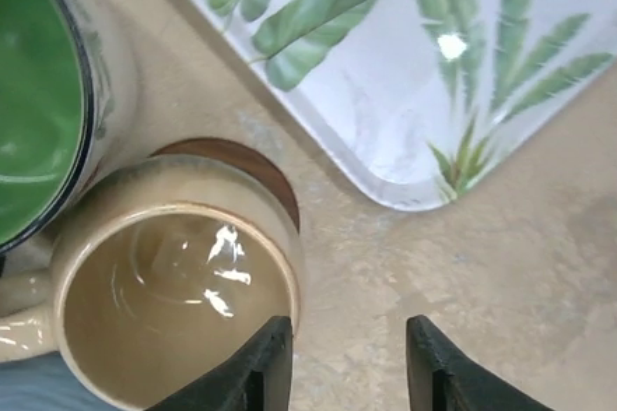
Sideways, where's the green cup at x=16, y=71 compared to the fingertips, in mm? -> 142 mm left.
From fingertips to the tan cup at x=178, y=256, what's the distance, in mm? -> Around 155 mm.
So is the blue cup at x=34, y=392 left of the fingers, or right of them? -> Left.
